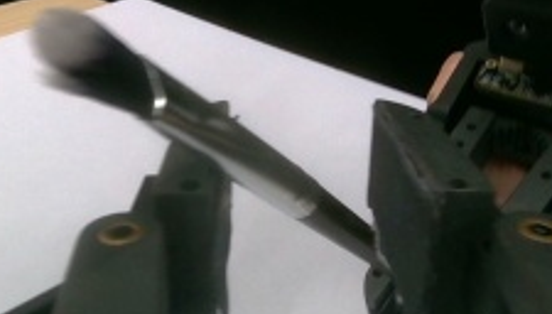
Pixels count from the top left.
What depth does the camera see the makeup brush at (222, 141) at, in cm?
Answer:
Roughly 7.4 cm.
Check whether the point at (131, 160) lies at a greater depth than the point at (408, 126). (Y/N)
Answer:
Y.
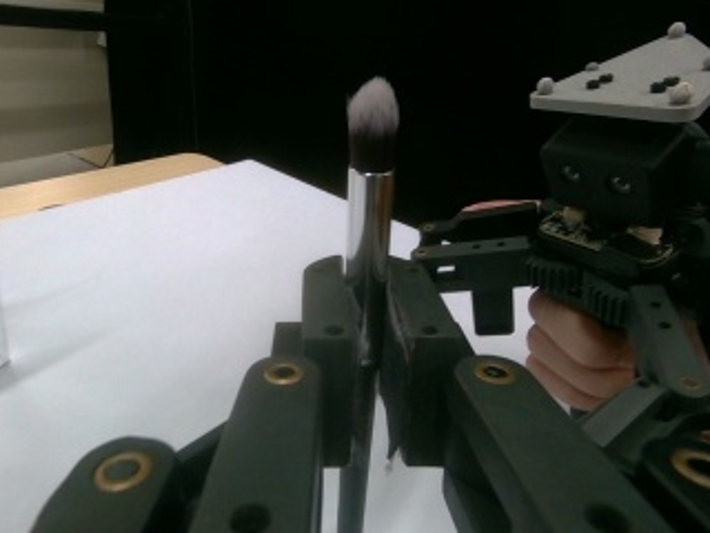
What depth does the camera see the point at (211, 207) at, in cm?
Answer:
Roughly 47.7 cm.
Check whether the point at (23, 76) lies at a greater depth than the makeup brush at (369, 200). (Y/N)
Answer:
Y.
